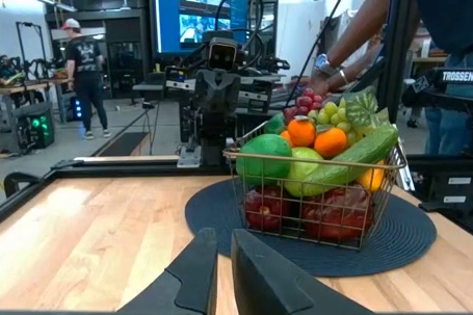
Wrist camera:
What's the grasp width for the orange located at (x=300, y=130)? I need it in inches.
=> Edge to edge, the orange located at (x=300, y=130) spans 1.4 inches.
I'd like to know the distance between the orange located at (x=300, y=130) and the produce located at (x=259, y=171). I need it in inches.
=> distance from the orange located at (x=300, y=130) to the produce located at (x=259, y=171) is roughly 3.9 inches
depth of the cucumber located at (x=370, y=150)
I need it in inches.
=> The camera is separated from the cucumber located at (x=370, y=150) by 16.9 inches.
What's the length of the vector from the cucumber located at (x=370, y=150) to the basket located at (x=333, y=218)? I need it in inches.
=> The direct distance between the cucumber located at (x=370, y=150) and the basket located at (x=333, y=218) works out to 3.9 inches.
